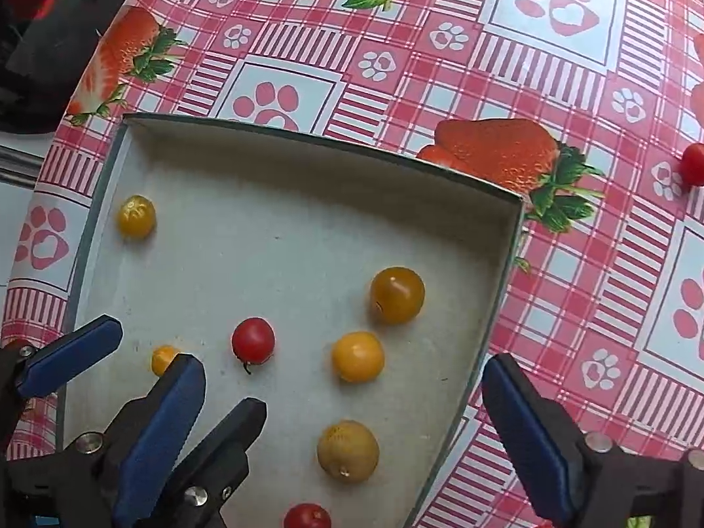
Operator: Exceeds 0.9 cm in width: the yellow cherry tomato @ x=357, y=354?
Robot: Yes
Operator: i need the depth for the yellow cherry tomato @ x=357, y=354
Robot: 15.9 cm
